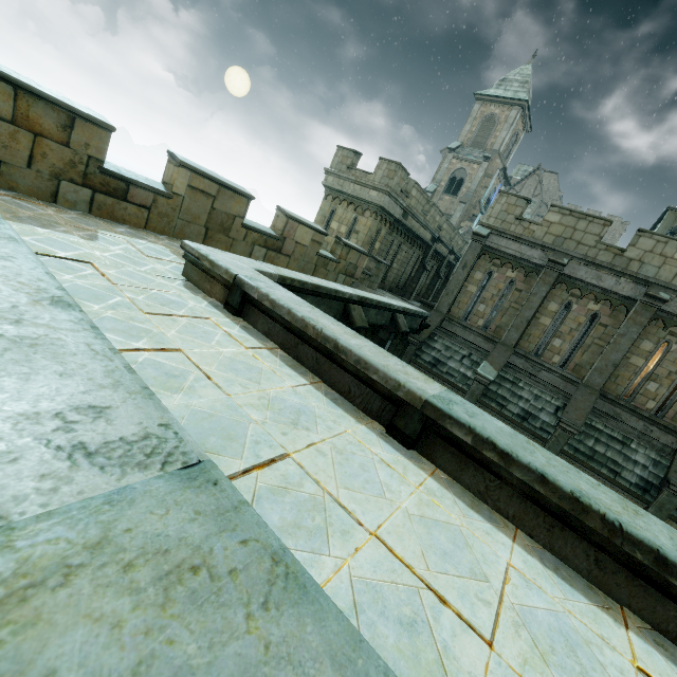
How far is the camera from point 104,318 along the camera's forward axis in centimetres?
329

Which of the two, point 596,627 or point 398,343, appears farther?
point 398,343

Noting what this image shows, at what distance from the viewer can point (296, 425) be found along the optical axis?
304cm

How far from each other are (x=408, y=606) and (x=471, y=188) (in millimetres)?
40886

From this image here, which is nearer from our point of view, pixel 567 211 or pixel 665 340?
pixel 665 340

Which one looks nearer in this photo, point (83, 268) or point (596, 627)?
point (596, 627)

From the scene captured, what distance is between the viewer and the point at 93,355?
1.72 m

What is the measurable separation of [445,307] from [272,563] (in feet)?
50.9

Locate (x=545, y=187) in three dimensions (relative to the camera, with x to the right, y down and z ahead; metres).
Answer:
(41.01, -29.89, 67.12)

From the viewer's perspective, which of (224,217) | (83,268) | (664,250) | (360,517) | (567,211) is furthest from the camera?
(567,211)

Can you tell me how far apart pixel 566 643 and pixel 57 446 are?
296 cm

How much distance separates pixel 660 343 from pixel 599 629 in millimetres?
13523

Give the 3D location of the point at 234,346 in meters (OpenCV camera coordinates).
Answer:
(-1.25, 0.09, 4.05)

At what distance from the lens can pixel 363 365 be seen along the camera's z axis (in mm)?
3809

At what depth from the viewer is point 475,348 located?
15.0m

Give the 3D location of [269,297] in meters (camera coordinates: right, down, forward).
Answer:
(-0.94, -0.55, 4.61)

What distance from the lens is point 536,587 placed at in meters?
2.44

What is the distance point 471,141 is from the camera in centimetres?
3700

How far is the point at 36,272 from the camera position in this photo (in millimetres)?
2297

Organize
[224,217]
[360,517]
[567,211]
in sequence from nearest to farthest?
1. [360,517]
2. [224,217]
3. [567,211]

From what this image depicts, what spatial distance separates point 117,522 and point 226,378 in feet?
7.57

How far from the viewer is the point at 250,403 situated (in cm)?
305

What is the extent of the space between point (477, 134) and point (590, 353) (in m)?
33.4
